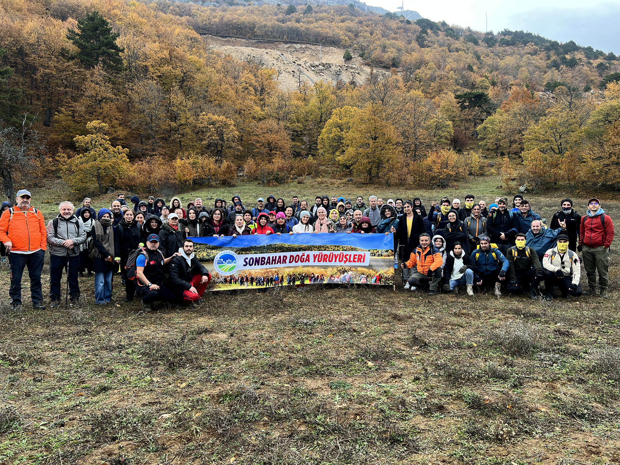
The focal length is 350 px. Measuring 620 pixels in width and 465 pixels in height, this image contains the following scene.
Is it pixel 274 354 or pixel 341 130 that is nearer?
pixel 274 354

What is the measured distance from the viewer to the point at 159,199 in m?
10.8

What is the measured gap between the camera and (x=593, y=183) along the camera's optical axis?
33781 mm

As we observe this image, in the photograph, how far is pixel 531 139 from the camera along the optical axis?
4300 cm

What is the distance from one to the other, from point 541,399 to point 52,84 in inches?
2303

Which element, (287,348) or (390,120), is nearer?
(287,348)

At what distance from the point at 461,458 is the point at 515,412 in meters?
1.03

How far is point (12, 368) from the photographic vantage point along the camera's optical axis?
4598 millimetres

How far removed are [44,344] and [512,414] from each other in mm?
6431

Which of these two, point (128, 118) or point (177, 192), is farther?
point (128, 118)

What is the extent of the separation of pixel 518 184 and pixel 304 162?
996 inches

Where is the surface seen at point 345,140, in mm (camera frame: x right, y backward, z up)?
(4571, -45156, 11940)

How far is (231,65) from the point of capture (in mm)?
73000

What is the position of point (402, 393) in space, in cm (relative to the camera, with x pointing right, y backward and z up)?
(109, -409, -190)

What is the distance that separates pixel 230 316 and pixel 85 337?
7.86 ft

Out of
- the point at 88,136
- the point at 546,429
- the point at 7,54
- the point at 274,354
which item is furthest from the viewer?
the point at 7,54

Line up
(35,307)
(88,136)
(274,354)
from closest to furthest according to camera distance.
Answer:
(274,354), (35,307), (88,136)

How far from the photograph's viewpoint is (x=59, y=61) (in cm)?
4525

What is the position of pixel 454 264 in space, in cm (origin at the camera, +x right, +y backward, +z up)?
(341, -819, -76)

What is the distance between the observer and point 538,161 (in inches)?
1368

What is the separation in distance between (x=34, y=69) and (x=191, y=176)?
29940 millimetres

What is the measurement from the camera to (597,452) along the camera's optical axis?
309 cm

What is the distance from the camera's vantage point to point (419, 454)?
3.11 m
